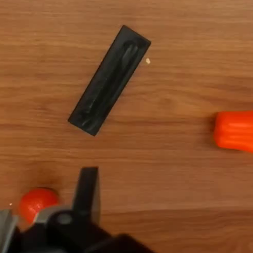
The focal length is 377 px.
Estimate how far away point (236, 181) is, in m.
0.450
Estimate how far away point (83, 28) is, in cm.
38.6
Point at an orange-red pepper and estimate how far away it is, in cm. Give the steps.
Position in the image: (244, 131)
Edge pixels: (247, 110), (247, 152)
Span in pixels = 152 - 110 = 42 px
Real span ≈ 4.4 cm
Depth = focal length × real span / span in pixels = 377 × 4.4 / 42 = 39.5 cm
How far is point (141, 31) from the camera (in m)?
0.390
